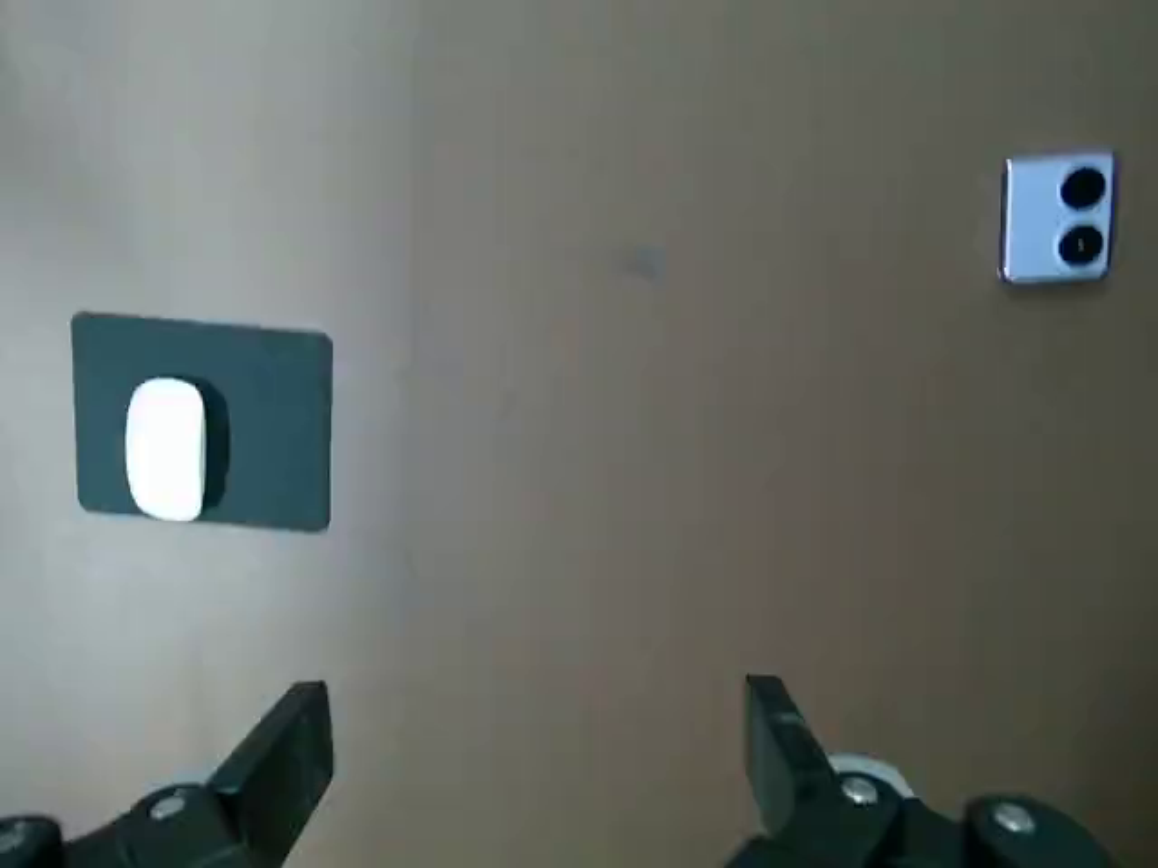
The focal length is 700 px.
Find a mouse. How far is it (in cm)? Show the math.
Location: (167, 405)
Edges: (165, 378), (165, 519)
Size in the image = 519 - 378 = 141 px
True size ≈ 11.4 cm
Depth = focal length * true size / size in the image = 700 * 11.4 / 141 = 56.6 cm
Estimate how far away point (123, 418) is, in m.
0.560
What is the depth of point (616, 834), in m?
0.621
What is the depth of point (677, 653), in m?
0.587
